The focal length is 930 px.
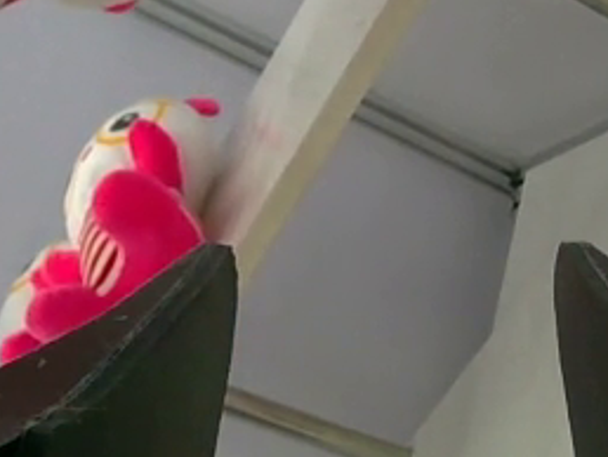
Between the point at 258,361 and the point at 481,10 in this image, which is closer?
the point at 481,10

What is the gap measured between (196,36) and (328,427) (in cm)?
40.8

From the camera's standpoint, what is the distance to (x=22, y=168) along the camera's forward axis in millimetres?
870

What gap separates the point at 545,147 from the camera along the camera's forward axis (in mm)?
975

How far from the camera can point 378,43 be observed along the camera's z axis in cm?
43.9

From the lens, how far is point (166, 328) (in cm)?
10.9

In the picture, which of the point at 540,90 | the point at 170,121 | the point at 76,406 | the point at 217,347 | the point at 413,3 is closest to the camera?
the point at 76,406

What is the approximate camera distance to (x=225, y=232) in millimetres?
541

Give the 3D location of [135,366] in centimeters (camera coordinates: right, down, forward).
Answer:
(-1.7, 1.4, 9.8)

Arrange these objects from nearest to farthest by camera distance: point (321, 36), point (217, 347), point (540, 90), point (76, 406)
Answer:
point (76, 406) → point (217, 347) → point (321, 36) → point (540, 90)

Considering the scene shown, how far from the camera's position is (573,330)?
132 millimetres

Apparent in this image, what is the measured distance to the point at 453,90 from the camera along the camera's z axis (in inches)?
36.80

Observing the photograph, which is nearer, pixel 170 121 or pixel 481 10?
pixel 170 121

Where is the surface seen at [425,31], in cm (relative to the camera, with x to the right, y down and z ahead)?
(11.5, -18.7, 86.0)

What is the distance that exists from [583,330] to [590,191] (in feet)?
2.53

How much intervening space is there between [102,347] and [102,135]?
52.4cm

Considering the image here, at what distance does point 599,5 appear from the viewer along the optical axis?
442 mm

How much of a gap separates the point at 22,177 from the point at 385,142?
1.231ft

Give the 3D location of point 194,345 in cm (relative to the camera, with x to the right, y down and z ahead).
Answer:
(-1.4, 1.5, 12.4)

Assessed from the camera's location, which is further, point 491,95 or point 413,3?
point 491,95

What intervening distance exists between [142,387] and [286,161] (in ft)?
1.25

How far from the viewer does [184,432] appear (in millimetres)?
120

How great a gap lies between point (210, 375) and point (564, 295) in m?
0.05
